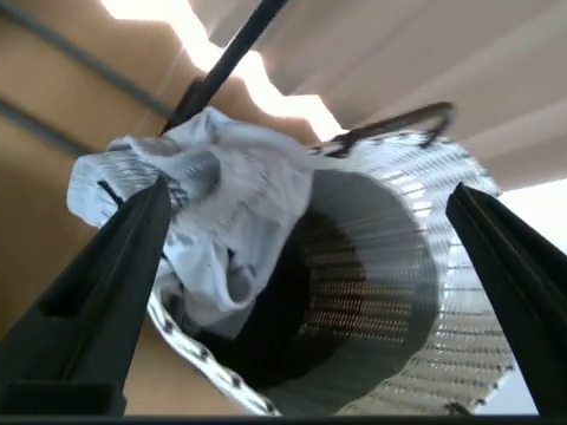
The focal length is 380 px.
quick q: pixel [330, 371] under 60 inches from the cam? Answer yes or no.
Answer:
Yes.
What's the extra depth of pixel [538, 93] beyond pixel [39, 154]?
Answer:
Pixel [538, 93] is 4.5 inches farther back.
Tell me the distance from the viewpoint to pixel [331, 404].
Answer:
Roughly 21.2 inches from the viewpoint.
Measure the straight-line distance from pixel [497, 105] to pixel [541, 43].
Answer:
Just about 7.1 inches.
Depth to pixel [112, 58], please.
Answer:
The camera is 26.7 inches from pixel [112, 58].
Could you figure out which of pixel [541, 43] and pixel [497, 105] is farther away?
Answer:
Looks like pixel [497, 105].
For the log: distance between pixel [112, 58] and pixel [330, 371]?
Answer:
Around 26.3 inches, point to point.
distance from pixel [39, 154] to pixel [538, 93]?
Answer:
They're about 35.3 inches apart.
